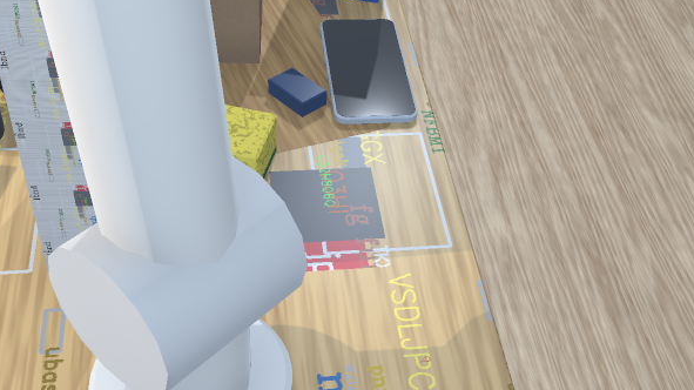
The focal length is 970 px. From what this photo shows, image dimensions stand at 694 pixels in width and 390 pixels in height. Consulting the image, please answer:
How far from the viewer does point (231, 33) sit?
2.924ft

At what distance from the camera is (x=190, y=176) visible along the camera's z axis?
471 millimetres

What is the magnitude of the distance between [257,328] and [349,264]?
116 millimetres

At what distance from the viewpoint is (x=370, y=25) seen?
0.957m

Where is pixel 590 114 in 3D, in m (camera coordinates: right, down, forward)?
(0.478, -0.159, 1.897)

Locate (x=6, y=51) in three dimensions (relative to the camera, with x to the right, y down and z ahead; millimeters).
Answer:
(-195, -82, 574)

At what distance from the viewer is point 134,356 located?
1.698 ft

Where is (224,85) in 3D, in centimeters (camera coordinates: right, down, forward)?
(-11.0, -9.9, 88.9)

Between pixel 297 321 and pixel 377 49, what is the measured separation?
331 millimetres

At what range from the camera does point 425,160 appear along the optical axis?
82.8cm

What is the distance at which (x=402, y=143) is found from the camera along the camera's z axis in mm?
843

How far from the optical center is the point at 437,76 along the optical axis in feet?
6.427

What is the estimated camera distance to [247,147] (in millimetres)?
770

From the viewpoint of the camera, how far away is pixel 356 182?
0.804 meters
